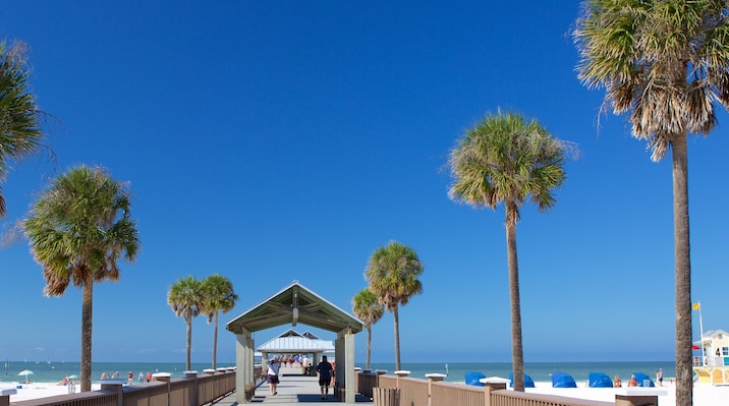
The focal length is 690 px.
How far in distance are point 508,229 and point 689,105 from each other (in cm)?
728

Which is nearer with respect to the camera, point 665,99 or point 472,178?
point 665,99

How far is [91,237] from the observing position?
54.7ft

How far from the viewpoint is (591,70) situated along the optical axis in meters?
10.9

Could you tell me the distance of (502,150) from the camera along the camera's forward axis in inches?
666

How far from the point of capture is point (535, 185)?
16.8 m

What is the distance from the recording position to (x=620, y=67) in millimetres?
10411

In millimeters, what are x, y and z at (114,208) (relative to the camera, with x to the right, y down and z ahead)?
(-6474, 131, 17414)

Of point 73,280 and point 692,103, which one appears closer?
point 692,103

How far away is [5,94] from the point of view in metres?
9.40

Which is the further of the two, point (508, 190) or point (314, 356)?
point (314, 356)

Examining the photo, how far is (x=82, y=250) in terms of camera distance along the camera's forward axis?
16.6 metres

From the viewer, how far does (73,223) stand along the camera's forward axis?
659 inches

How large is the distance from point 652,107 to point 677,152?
728 millimetres

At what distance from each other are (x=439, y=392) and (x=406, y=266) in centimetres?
2246

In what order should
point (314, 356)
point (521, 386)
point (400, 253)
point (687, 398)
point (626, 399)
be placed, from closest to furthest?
1. point (626, 399)
2. point (687, 398)
3. point (521, 386)
4. point (400, 253)
5. point (314, 356)

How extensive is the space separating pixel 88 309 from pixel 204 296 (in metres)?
26.4

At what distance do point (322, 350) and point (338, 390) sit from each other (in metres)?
14.1

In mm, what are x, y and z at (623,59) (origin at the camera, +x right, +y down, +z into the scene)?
(3670, -2038, 10345)

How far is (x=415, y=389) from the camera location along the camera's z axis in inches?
643

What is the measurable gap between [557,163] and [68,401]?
12846 mm

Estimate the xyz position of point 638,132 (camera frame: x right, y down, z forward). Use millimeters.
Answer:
(3999, -1020, 10625)

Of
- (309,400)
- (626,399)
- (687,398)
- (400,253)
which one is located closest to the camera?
(626,399)
